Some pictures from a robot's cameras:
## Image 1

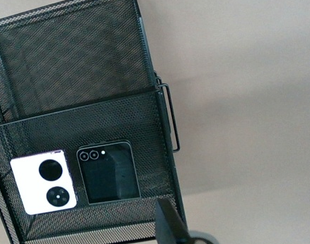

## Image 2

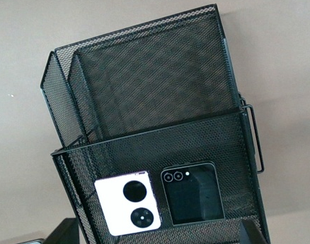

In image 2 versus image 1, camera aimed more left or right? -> Left.
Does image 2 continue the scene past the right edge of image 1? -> No.
